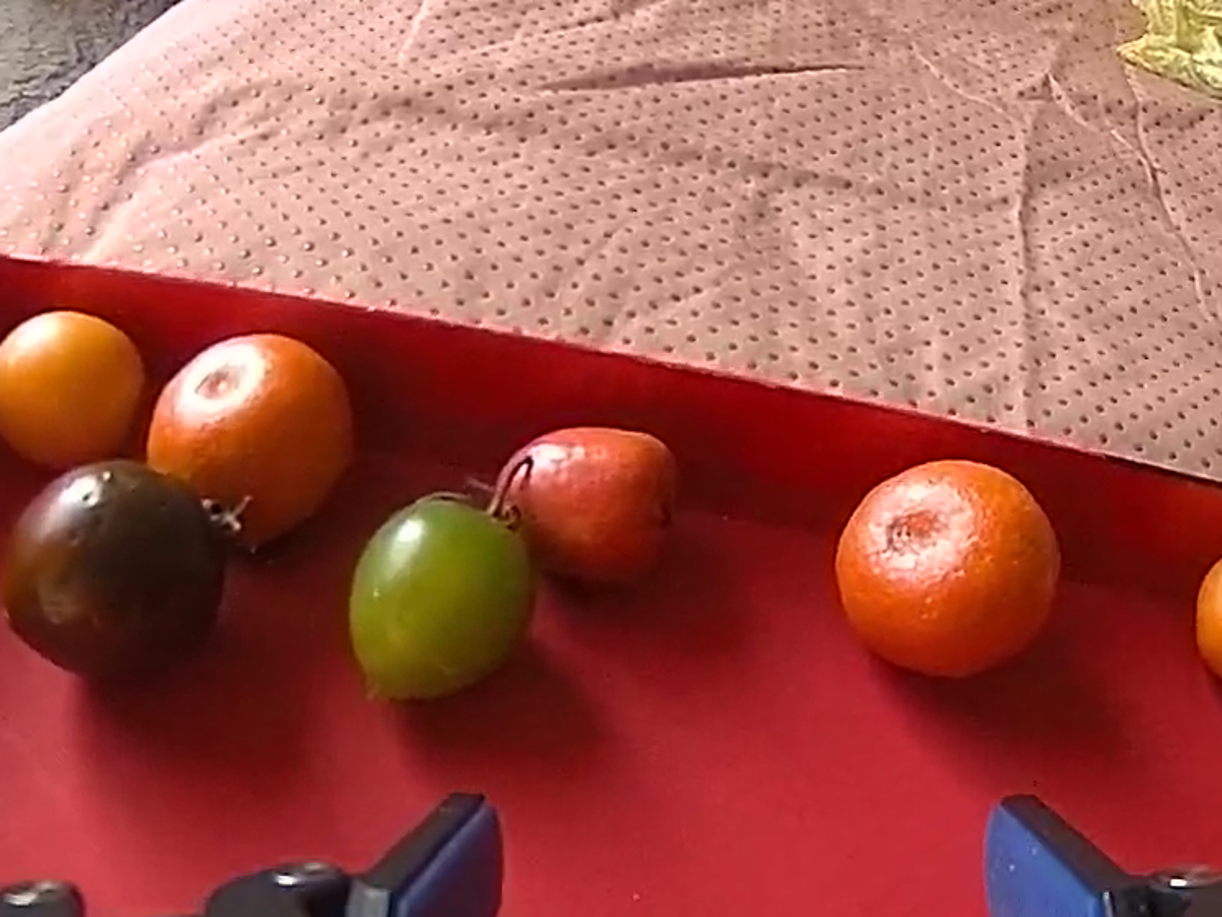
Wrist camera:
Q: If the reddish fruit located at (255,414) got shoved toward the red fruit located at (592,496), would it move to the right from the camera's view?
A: yes
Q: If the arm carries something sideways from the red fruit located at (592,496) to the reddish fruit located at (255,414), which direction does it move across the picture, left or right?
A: left
